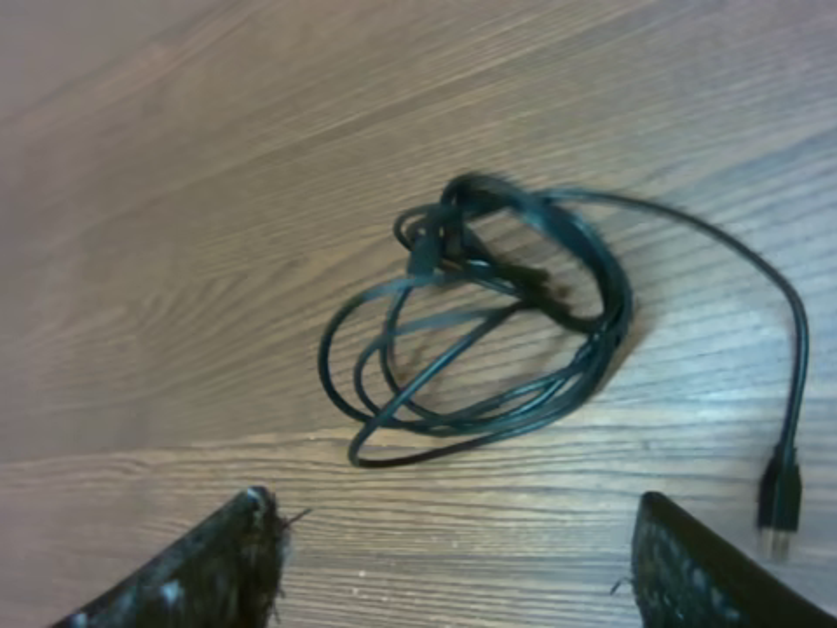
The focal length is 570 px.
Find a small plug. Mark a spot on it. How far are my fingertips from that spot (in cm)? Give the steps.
Where the fingertips would meet: at (464, 518), depth ≈ 9.5 cm
Small plug: at (778, 494), depth ≈ 24.5 cm
Forward = object depth − fingertip depth = 24.5 − 9.5 = 15.0 cm
Right of the fingertips ≈ 13.6 cm
Down from the fingertips ≈ 4.5 cm
Distance = √(forward² + right² + down²) = √(15.0² + 13.6² + 4.5²) = 20.7 cm
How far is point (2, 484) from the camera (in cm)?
51.0
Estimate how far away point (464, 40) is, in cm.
36.7
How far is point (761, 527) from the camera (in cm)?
24.8
